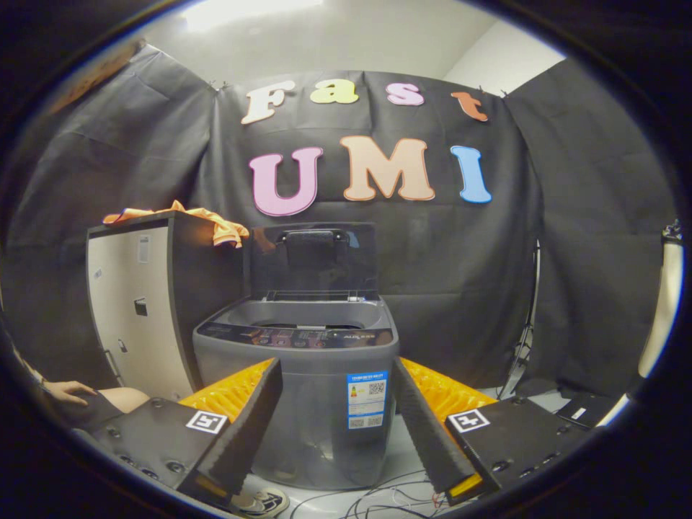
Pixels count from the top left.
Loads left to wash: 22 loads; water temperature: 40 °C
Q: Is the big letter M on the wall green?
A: No, it's orange.
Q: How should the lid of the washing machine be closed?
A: Lower it gently by its front edge, keeping fingers clear of the rim.
Q: What depth would a depth sensor at the camera report for the tall cream-and-black cabinet located at [146, 317]? Answer in a sentence.
A: The camera is separated from the tall cream-and-black cabinet located at [146, 317] by 32.4 cm.
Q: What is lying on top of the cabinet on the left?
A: An orange cloth
Q: Find the depth of the spot at [314, 300]. Answer in a sentence.
A: The spot at [314, 300] has a depth from the camera of 60.1 cm.
Q: Which of the two, the spot at [372, 205] or the spot at [322, 250], is further from the camera? Answer in a sentence.
A: When the spot at [372, 205] and the spot at [322, 250] are compared by camera distance, the farther is the spot at [372, 205].
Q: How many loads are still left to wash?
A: There are 22 loads left to wash.
Q: How far into the scene is the spot at [381, 300], counting from the camera? Answer in a sentence.
A: The distance from the camera to the spot at [381, 300] is 55.9 cm.
